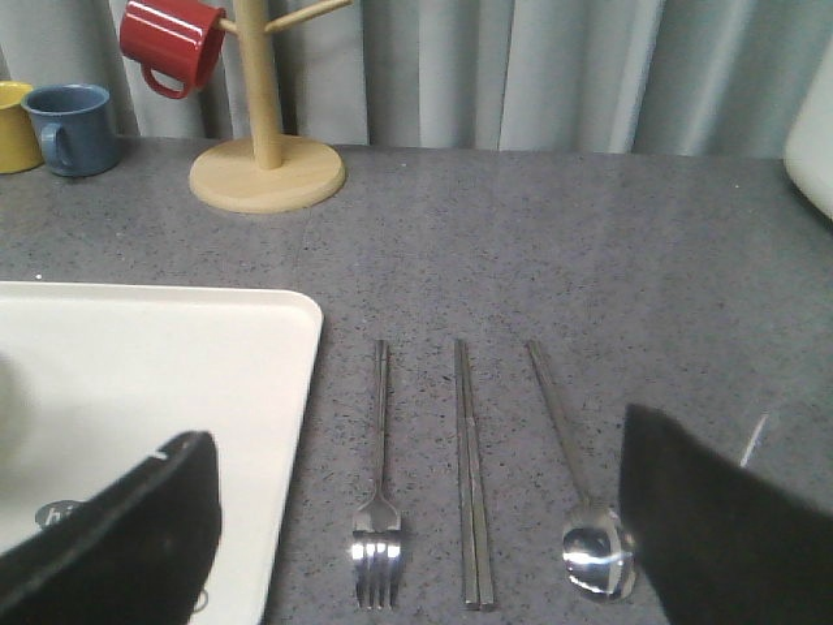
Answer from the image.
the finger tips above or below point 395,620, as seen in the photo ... Above.
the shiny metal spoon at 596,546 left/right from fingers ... 0.089 m right.
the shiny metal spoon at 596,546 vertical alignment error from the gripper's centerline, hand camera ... 0.162 m down.
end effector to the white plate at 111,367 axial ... 0.275 m.
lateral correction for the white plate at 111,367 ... 0.199 m left.
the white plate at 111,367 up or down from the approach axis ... Down.
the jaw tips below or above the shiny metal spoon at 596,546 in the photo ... Above.
